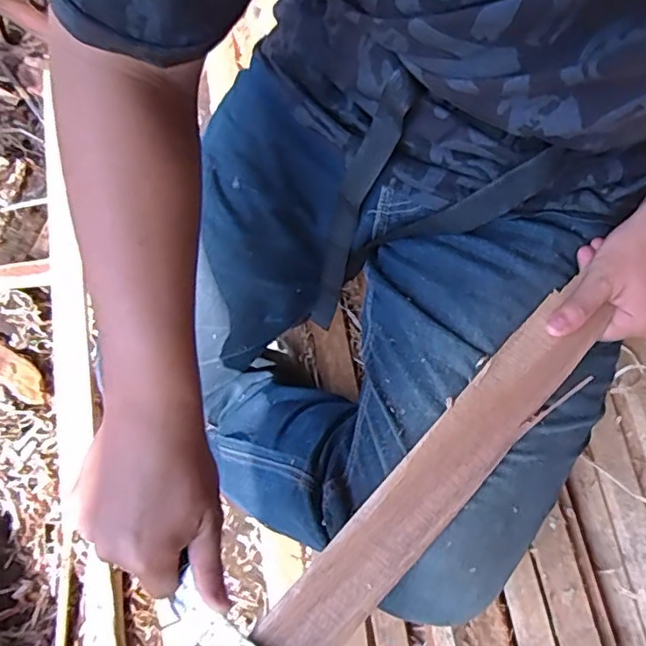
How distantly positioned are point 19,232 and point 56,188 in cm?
12.1

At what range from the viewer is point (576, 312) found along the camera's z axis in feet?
1.250

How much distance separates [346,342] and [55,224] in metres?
0.721

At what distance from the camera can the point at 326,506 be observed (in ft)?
1.382

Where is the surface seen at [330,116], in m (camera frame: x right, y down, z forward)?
(0.007, -0.157, 0.434)

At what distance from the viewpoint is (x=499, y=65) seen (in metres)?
0.303

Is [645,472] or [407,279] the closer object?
[407,279]

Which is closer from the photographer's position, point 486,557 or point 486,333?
point 486,557

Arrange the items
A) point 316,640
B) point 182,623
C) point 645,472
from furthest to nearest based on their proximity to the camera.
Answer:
point 182,623 → point 645,472 → point 316,640

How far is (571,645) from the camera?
1.371 feet

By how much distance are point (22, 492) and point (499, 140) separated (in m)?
0.982

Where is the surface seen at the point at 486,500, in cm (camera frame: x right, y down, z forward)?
(10.7, 11.6, 35.6)

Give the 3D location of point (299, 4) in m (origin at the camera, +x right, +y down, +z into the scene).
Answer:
(-0.017, -0.243, 0.440)

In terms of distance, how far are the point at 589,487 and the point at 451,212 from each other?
0.293 meters

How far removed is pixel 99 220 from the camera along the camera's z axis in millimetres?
326

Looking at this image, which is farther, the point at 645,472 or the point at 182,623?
the point at 182,623

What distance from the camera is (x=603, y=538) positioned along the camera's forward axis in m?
0.476

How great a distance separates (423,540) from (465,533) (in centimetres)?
2.8

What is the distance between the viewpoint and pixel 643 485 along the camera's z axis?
48.3cm

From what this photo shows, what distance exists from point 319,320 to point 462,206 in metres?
0.205

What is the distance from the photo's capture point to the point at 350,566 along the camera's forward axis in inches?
13.53

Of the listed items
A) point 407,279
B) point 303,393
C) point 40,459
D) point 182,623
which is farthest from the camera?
point 40,459

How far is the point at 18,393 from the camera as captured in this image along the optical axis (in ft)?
3.417
